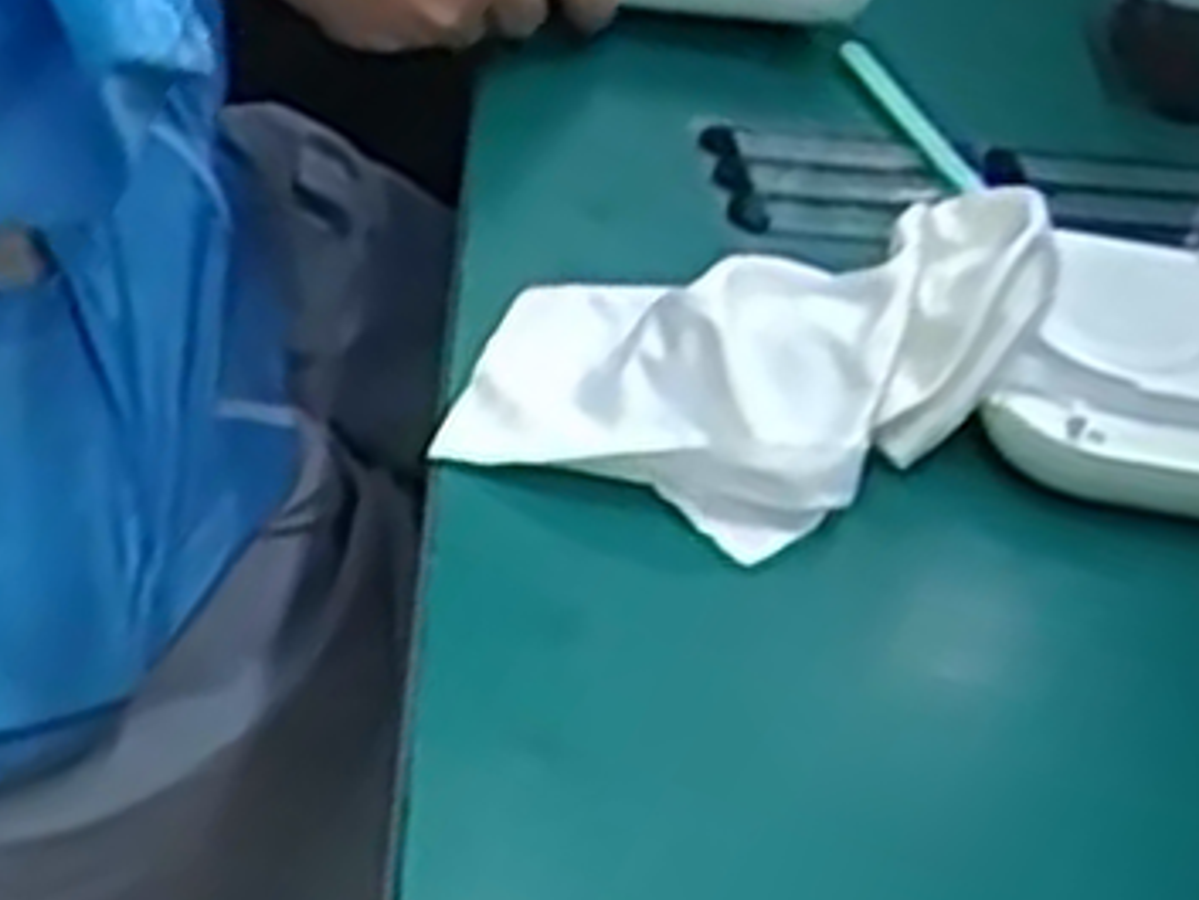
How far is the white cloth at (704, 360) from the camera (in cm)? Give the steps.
Endpoints: (428, 450), (1042, 316)
Physical size ≈ 14.5 cm
Size in the image = √((1042 - 428)² + (450 - 316)²) = 628 px
Focal length ≈ 2300 px
Depth = focal length · physical size / size in the image = 2300 · 14.5 / 628 = 53.1 cm
